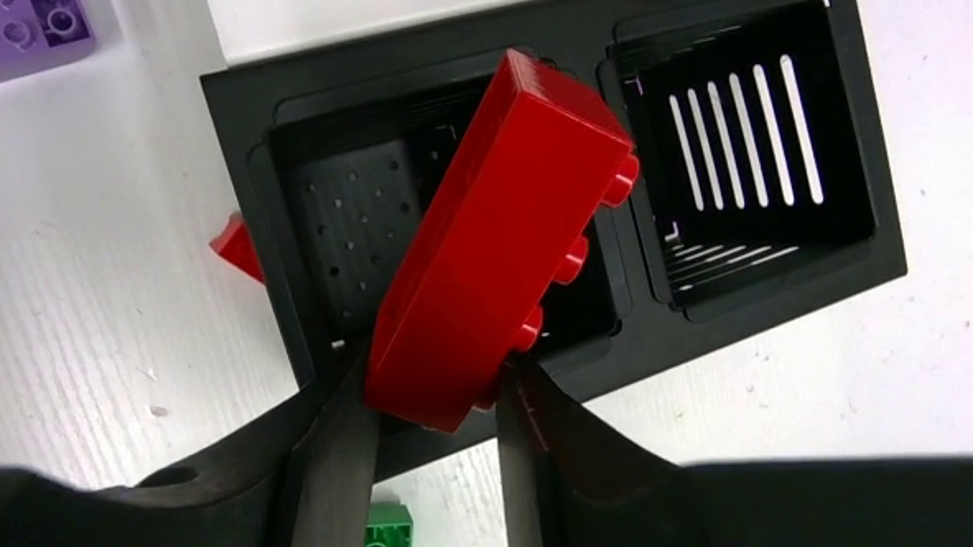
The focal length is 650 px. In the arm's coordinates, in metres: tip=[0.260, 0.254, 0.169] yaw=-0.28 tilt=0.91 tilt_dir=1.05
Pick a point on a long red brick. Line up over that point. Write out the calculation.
Long red brick: at (499, 241)
Where the gripper would land: (438, 352)
Gap right in the image ≈ -0.002 m
Gap up in the image ≈ 0.023 m
Image right, in the arm's axes = (cos(yaw), sin(yaw)) = (cos(-0.28), sin(-0.28)) = (0.961, -0.276)
Image up, in the arm's axes = (-sin(yaw), cos(yaw)) = (0.276, 0.961)
Move = gap right × image right + gap up × image up = -0.002 × (0.961, -0.276) + 0.023 × (0.276, 0.961) = (0.004, 0.023) m
Goal = tip + move = (0.260, 0.254) + (0.004, 0.023) = (0.264, 0.277) m
Distance to move = √(0.004² + 0.023²) = 0.023 m
Lined up before the move (within 0.02 m)? 0.023 ≥ 0.02, so no
